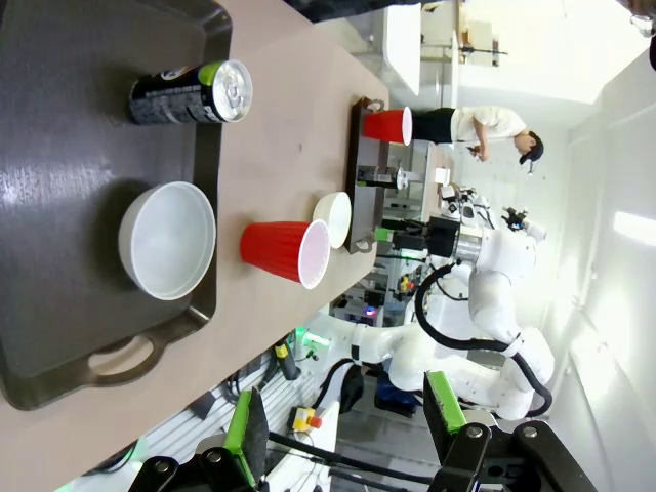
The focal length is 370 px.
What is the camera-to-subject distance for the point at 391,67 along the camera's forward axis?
1.18m

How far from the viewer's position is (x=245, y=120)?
0.48 m

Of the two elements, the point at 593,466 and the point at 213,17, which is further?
the point at 593,466

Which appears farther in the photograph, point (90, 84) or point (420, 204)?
point (420, 204)

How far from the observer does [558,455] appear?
73 millimetres

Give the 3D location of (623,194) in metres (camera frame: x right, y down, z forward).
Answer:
(2.668, -0.517, 2.564)

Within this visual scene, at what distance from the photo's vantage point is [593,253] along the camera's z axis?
3141 mm

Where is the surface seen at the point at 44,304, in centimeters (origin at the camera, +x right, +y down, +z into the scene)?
(-24.3, 4.6, 25.2)

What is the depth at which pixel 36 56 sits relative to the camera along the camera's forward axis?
195 millimetres

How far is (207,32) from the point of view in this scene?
0.36m

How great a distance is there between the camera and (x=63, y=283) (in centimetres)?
26.9

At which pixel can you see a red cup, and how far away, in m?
[387, 125], 0.898 m

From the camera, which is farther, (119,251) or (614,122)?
(614,122)

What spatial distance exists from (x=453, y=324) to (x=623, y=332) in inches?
61.62

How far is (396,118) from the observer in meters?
0.89

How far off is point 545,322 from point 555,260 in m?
0.85

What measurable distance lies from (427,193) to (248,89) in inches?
85.93

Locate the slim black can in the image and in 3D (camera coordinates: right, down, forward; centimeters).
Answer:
[190,92], at (-10.8, -12.4, 25.9)

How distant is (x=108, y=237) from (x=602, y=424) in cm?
350.5
